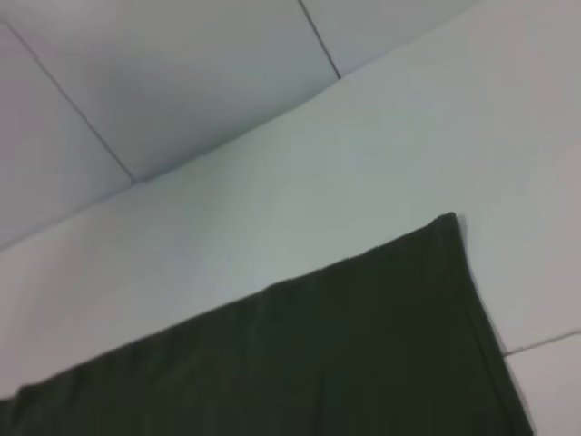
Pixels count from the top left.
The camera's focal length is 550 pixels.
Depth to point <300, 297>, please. 46.6 cm
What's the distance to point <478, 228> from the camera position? 42.1 cm
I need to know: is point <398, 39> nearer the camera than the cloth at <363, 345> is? no
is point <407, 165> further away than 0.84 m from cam no
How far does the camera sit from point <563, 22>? 62.3 cm
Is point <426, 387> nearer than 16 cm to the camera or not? no
